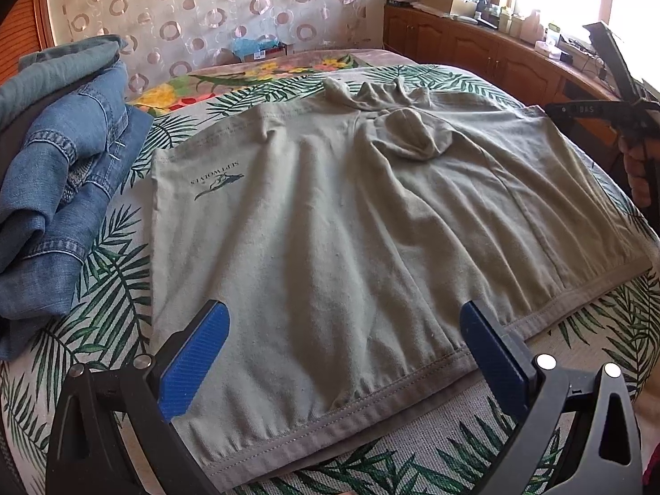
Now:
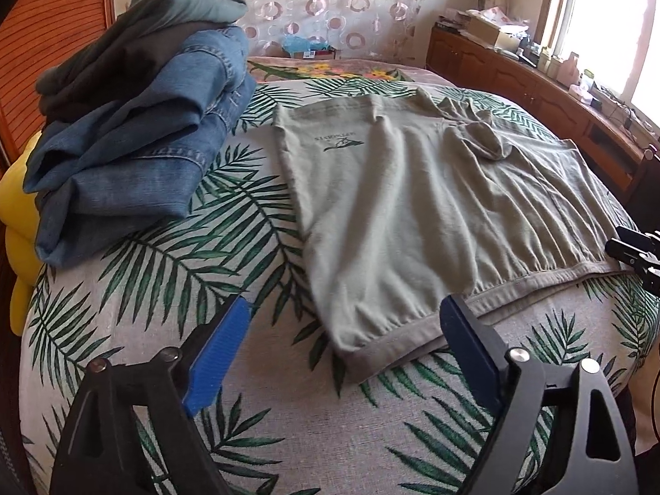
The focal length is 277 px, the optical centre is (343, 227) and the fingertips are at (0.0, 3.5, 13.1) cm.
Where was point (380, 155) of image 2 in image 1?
[252, 194]
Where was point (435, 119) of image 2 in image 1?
[348, 115]
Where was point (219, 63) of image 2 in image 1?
[50, 149]
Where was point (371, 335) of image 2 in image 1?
[203, 461]
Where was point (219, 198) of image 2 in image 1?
[98, 280]
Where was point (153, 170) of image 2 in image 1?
[32, 272]
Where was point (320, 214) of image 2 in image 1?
[170, 297]
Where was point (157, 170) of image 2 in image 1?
[35, 272]
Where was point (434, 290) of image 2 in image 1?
[294, 397]
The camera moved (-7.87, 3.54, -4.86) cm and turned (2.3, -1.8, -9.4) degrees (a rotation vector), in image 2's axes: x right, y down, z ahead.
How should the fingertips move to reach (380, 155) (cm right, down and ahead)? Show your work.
Same point in image 1: (252, 194)
Lens distortion: small
Without the rotation = (252, 194) rotated by (-2.3, 1.8, 9.4) degrees = (268, 192)
Parallax in x = 268 - 380 = -112 px
Pixels from centre = 268 - 343 = -75 px
Depth = (focal length * move right - pixels from centre * move ahead) / parallax = (277 * (-7.87) - (-75) * (-4.86)) / (-112) = (-2179.99 - 364.5) / (-112) = -2544.49 / (-112) = 22.7 cm
Right of the camera ≈ 3.1 cm
Down from the camera ≈ -6.1 cm
From the fingertips = (right, down, depth) - fingertips = (3.1, -6.1, 22.7) - (0.0, 3.5, 13.1) = (3.1, -9.6, 9.6) cm
Between the fingers? no
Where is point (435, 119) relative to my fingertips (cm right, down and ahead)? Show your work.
Same point in image 1: (348, 115)
Lens distortion: too large to triangulate
Depth ≈ 28.9 cm
Right of the camera ≈ 10.6 cm
Down from the camera ≈ -12.5 cm
From the fingertips = (right, down, depth) - fingertips = (10.6, -12.5, 28.9) - (0.0, 3.5, 13.1) = (10.6, -16.0, 15.8) cm
Between the fingers? no
